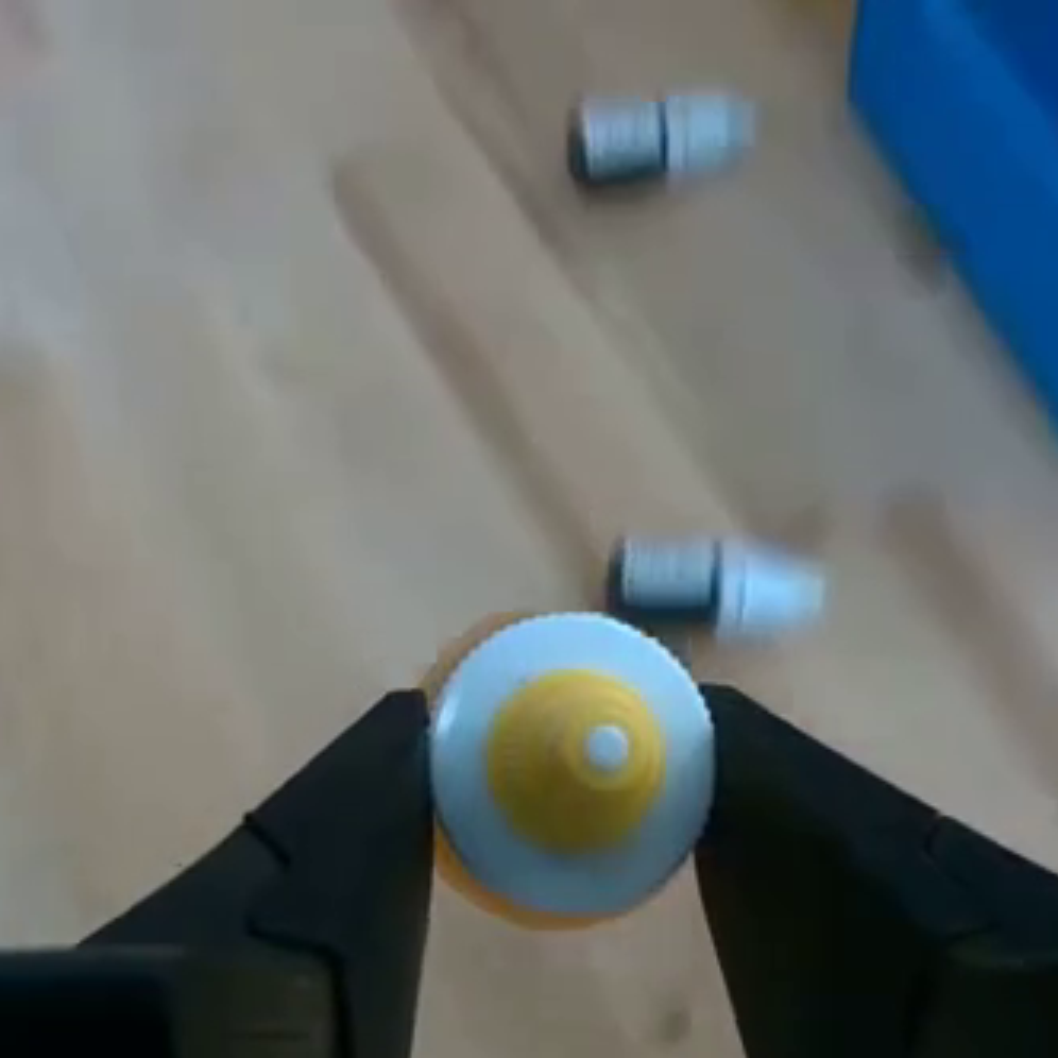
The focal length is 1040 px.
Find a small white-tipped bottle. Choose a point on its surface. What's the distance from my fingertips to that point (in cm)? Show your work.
Where the fingertips would meet: pixel (585, 747), depth ≈ 10.9 cm
Small white-tipped bottle: pixel (731, 587), depth ≈ 23.1 cm
Ahead = object depth − fingertip depth = 23.1 − 10.9 = 12.2 cm
Right of the fingertips ≈ 4.4 cm
Down from the fingertips ≈ -1.5 cm
Distance = √(ahead² + right² + down²) = √(12.2² + 4.4² + (-1.5)²) = 13.1 cm
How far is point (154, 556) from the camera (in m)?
0.251
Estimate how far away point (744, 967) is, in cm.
8.7
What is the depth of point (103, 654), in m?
0.244
